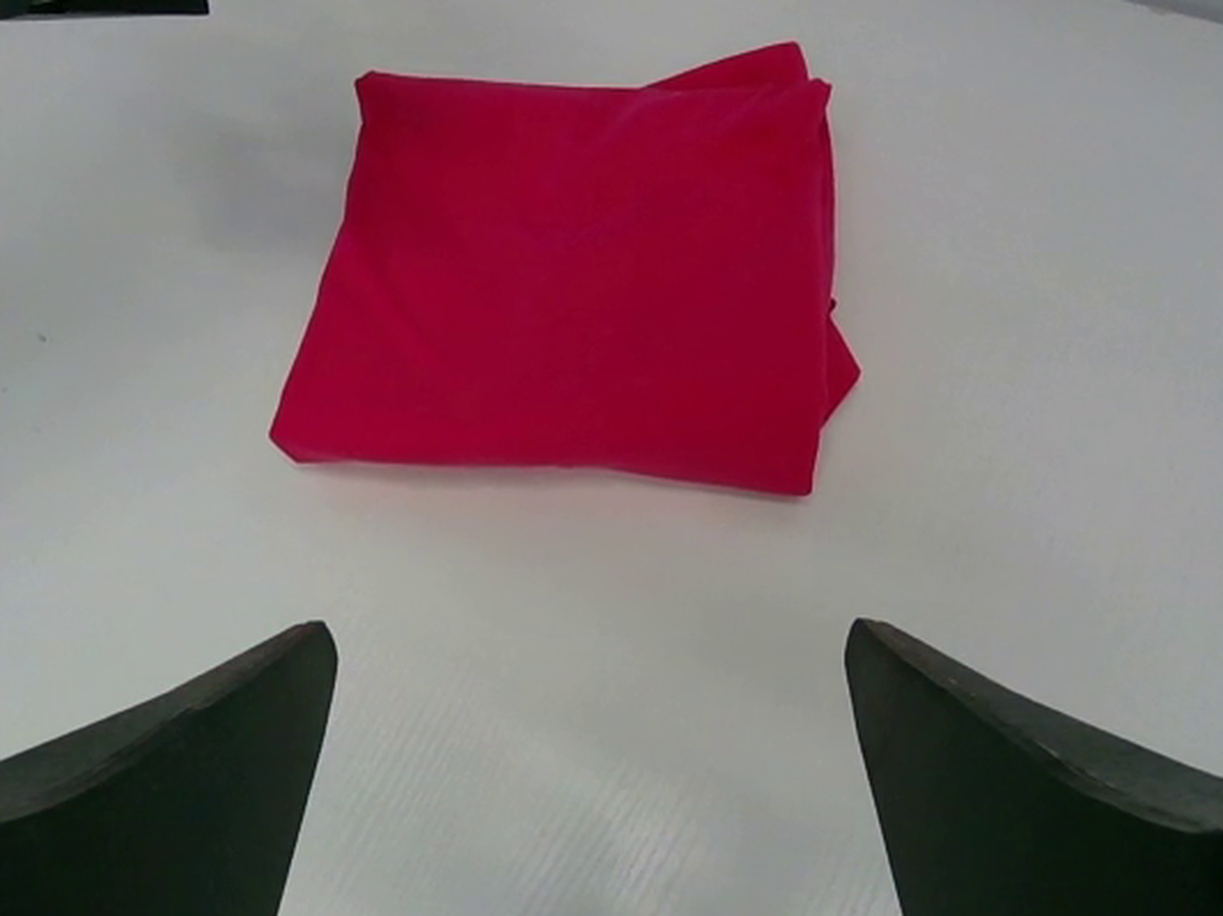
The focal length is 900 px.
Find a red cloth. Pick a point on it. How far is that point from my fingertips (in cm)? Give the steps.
Where the fingertips would meet: at (586, 646), depth: about 14.9 cm
Red cloth: at (579, 276), depth: about 39.9 cm
Ahead = object depth - fingertip depth = 39.9 - 14.9 = 25.0 cm
Right of the fingertips: about -0.5 cm
Down from the fingertips: about -13.5 cm
Straight-line distance = sqrt(ahead^2 + right^2 + down^2) = sqrt(25.0^2 + (-0.5)^2 + (-13.5)^2) = 28.4 cm
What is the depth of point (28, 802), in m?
0.076
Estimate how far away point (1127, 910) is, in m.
0.073
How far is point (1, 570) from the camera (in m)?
0.409
